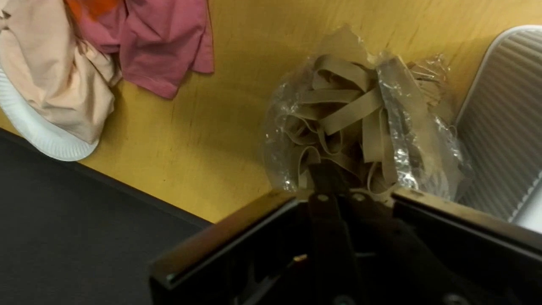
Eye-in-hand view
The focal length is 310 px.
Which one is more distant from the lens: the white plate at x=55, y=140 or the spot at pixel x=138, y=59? the white plate at x=55, y=140
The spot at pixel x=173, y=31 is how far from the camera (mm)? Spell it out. three hundred fifty-six millimetres
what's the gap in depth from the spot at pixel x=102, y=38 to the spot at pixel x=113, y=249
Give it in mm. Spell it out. one hundred forty-nine millimetres
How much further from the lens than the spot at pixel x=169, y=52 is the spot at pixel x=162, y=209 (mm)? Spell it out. one hundred sixty-four millimetres
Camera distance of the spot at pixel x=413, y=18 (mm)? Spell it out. three hundred ten millimetres
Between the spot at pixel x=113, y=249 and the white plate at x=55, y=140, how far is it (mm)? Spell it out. two hundred thirteen millimetres
